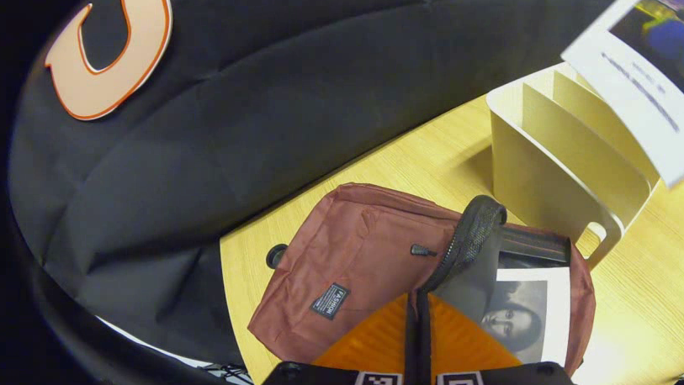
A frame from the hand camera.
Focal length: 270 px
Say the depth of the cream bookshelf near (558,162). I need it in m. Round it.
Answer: The cream bookshelf near (558,162) appears at a camera distance of 0.21 metres.
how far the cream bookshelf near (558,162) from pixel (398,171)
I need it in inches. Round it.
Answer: The direct distance between the cream bookshelf near (558,162) and pixel (398,171) works out to 13 inches.
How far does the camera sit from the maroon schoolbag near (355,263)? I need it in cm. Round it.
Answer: The maroon schoolbag near (355,263) appears at a camera distance of 32 centimetres.
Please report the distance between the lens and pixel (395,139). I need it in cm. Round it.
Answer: The estimated depth of pixel (395,139) from the camera is 57 centimetres.
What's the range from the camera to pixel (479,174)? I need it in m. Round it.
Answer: Pixel (479,174) appears at a camera distance of 0.44 metres.
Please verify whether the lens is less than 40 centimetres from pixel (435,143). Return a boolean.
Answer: false
